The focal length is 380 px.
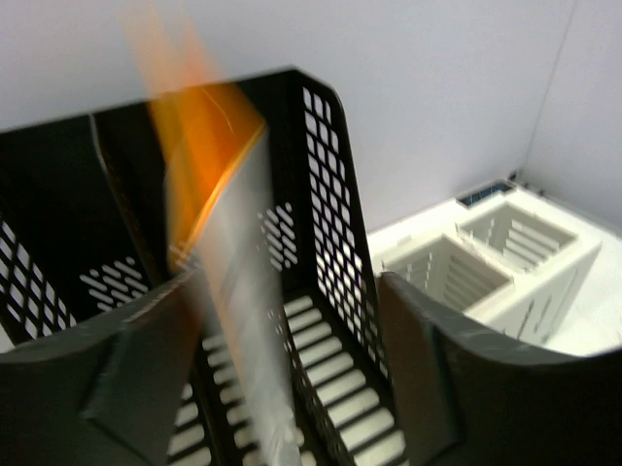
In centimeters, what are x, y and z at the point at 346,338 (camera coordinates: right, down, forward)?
(4.7, 11.3, 42.2)

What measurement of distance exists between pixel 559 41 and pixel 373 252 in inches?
16.39

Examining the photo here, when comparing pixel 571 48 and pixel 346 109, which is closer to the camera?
pixel 346 109

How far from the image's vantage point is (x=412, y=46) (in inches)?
17.27

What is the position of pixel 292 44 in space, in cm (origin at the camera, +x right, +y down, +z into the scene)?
(-1.1, -18.8, 37.1)

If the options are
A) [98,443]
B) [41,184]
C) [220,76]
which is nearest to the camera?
[98,443]

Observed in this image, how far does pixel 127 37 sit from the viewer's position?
30.3cm

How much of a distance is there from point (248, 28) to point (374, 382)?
358 millimetres

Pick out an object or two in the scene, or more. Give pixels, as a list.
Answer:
- folder (195, 136)

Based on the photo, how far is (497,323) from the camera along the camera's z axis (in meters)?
0.291

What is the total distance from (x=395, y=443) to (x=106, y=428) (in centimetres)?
32.3

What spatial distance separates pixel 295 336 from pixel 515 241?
258mm

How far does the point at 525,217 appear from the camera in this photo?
37.8 cm

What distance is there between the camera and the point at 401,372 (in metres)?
0.113

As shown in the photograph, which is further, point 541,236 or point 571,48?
point 571,48

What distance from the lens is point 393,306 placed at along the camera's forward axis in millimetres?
124

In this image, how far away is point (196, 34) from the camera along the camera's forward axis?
32.6cm

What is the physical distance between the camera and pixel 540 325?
0.359m
